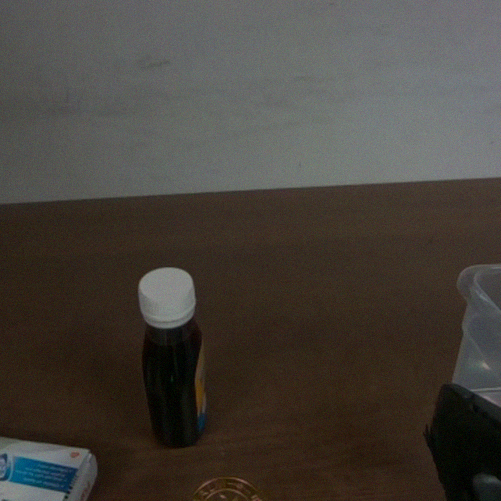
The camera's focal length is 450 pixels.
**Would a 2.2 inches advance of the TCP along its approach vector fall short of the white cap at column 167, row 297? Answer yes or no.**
Yes.

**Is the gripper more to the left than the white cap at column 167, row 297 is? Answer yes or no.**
No.

